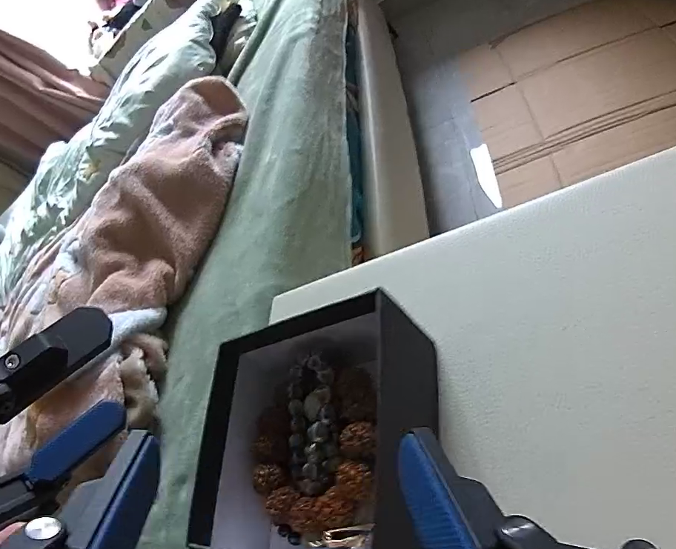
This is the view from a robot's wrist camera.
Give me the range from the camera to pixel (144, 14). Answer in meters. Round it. Approx. 1.46 m
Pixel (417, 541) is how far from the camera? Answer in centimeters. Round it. Approx. 16 cm
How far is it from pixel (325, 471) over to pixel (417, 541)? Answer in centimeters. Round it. Approx. 6 cm
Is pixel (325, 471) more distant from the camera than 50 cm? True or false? False
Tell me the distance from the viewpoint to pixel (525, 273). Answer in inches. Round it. Approx. 9 in
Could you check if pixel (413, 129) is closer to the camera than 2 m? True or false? True
